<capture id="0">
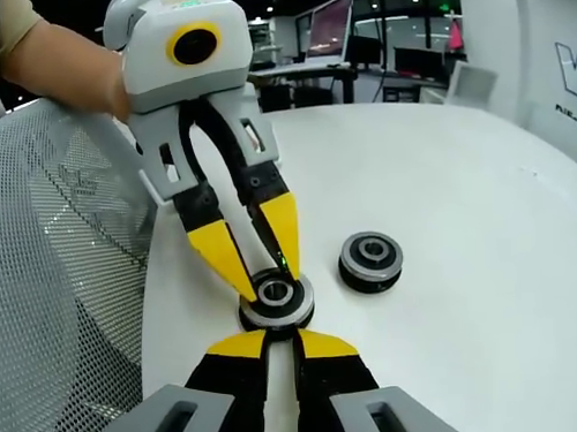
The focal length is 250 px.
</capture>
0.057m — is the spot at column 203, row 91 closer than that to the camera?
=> no
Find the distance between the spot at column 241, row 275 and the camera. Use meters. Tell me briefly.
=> 0.122m from the camera.
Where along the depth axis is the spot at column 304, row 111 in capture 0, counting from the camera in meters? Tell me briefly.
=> Depth: 0.544m.
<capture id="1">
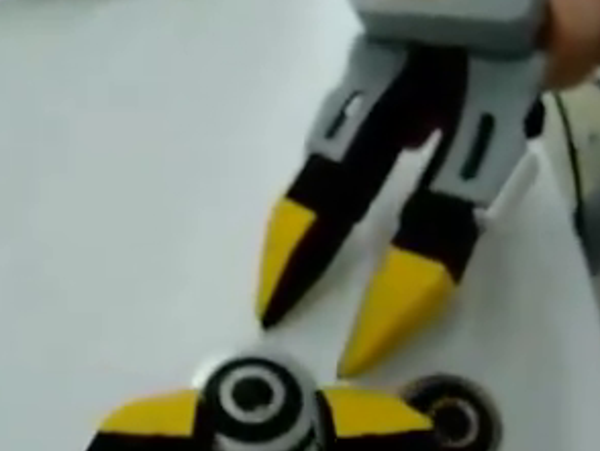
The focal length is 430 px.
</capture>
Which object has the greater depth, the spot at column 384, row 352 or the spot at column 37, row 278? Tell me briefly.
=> The spot at column 37, row 278, it's more distant.
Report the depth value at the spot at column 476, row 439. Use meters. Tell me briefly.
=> About 0.123m.
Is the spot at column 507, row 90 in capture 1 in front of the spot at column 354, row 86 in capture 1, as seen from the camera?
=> yes
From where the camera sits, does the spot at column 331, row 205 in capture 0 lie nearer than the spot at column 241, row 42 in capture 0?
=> no
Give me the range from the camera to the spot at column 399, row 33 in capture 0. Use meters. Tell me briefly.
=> Approximately 2.627m.
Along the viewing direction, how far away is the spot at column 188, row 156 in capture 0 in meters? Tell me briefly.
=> Looks like 0.125m.
